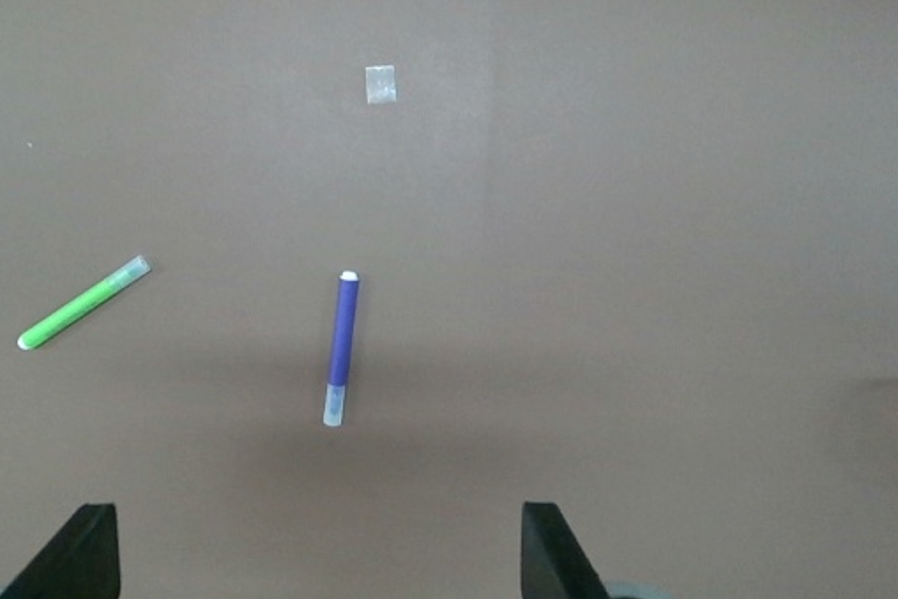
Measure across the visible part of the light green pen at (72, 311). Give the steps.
Actual size ~ 13.4 cm
Edge pixels: (19, 347), (146, 262)
Apparent size = sqrt((146 - 19)**2 + (347 - 262)**2) = 153 px
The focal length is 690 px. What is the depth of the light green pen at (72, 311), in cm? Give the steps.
Distance from the camera = focal length * actual size / apparent size = 690 * 13.4 / 153 = 60.4 cm
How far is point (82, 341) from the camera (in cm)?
59.7
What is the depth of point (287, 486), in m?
0.598
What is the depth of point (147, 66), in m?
0.575
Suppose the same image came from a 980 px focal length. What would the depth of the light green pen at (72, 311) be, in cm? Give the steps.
Distance from the camera = focal length * actual size / apparent size = 980 * 13.4 / 153 = 85.8 cm
